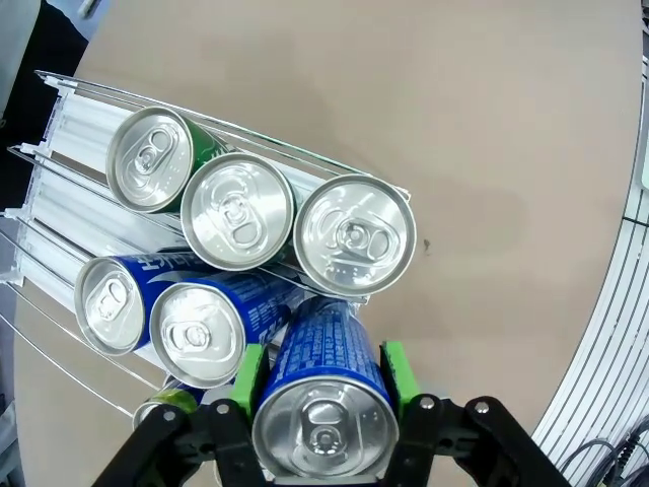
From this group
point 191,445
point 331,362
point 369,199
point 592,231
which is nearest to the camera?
point 191,445

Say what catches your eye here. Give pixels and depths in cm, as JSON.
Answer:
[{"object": "blue can", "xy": [325, 431], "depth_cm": 10.7}]

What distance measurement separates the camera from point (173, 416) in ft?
0.316

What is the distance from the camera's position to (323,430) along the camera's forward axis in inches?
4.22

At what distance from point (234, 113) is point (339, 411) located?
26.7 centimetres

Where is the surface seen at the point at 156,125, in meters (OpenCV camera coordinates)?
(-0.083, -0.059, 0.159)

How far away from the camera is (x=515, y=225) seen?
28.9cm

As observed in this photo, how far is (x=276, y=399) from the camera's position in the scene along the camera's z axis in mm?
107

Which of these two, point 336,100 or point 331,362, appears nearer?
point 331,362

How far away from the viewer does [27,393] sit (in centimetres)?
33.6

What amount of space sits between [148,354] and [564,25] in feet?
1.756

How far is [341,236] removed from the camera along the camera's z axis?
155 millimetres

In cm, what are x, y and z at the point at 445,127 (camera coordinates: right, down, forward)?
(10.2, -10.1, 28.8)

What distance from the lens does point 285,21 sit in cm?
29.0

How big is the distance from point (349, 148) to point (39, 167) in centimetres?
33.5

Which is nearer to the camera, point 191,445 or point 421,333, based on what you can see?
point 191,445

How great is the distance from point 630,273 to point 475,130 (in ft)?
1.223

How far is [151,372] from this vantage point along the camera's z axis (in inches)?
12.47
